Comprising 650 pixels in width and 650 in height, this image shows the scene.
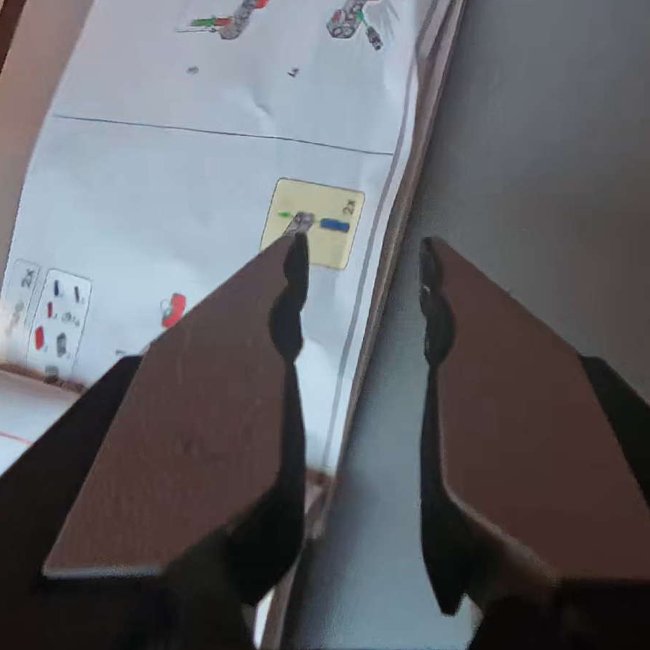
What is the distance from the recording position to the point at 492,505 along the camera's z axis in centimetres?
7.1

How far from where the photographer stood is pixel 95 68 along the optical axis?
29.2 cm

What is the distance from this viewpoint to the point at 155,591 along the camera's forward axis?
0.066 metres

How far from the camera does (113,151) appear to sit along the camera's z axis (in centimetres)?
27.0

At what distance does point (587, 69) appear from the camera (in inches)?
7.53

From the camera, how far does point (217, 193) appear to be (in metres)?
0.241
